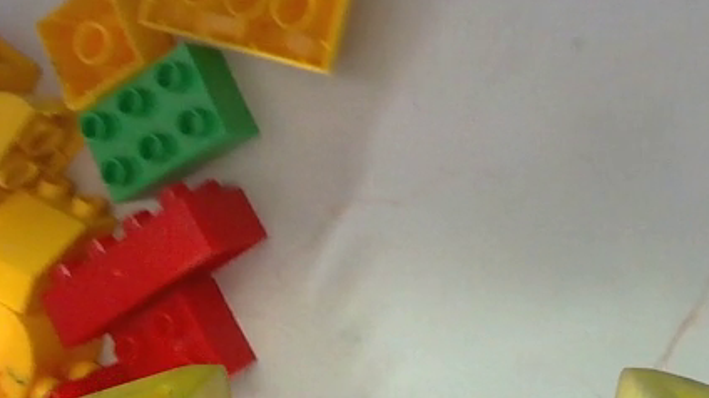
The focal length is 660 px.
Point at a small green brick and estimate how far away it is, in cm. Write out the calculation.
Location: (178, 114)
Edges: (94, 157), (233, 81)
Span in pixels = sqrt((233 - 94)**2 + (157 - 81)**2) = 158 px
Real span ~ 5.0 cm
Distance = focal length * real span / span in pixels = 660 * 5.0 / 158 = 20.9 cm
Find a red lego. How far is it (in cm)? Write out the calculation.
Location: (208, 223)
Edges: (48, 310), (245, 197)
Span in pixels = sqrt((245 - 48)**2 + (310 - 197)**2) = 227 px
Real span ~ 6.8 cm
Distance = focal length * real span / span in pixels = 660 * 6.8 / 227 = 19.8 cm
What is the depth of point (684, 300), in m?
0.176
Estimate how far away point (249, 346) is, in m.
0.214
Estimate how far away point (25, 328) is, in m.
0.204
